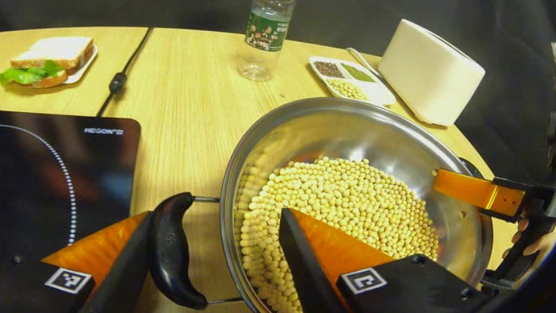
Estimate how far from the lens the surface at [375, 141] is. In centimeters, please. 26.7
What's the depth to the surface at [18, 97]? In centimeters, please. 18.3
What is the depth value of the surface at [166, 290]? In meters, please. 0.100
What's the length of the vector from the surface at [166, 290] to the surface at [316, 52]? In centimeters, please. 56.4
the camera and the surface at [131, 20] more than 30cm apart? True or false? true
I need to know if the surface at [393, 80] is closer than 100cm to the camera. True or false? true
